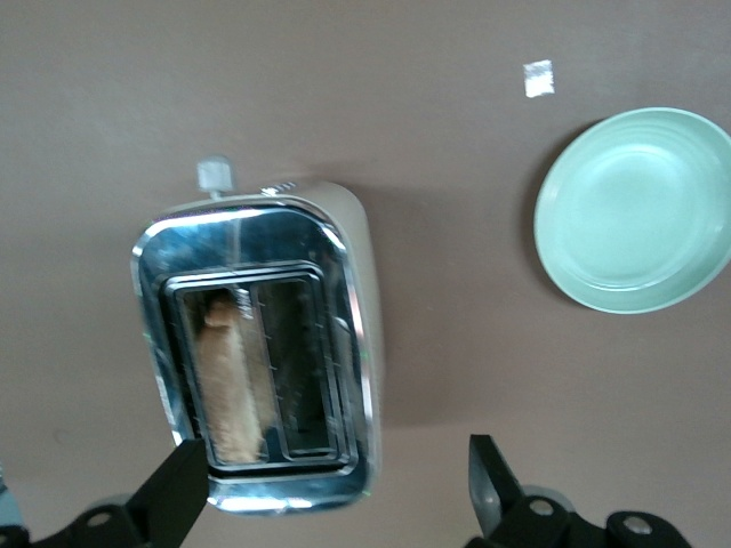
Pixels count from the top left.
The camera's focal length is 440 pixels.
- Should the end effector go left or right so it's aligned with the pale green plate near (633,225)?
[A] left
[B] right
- B
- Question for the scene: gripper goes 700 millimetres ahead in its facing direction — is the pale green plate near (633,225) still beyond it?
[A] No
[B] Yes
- A
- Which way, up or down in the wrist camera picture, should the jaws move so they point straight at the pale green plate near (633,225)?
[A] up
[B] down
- A
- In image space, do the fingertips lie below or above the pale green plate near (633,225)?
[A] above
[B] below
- B
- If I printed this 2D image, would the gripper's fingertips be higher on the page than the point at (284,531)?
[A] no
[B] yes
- B
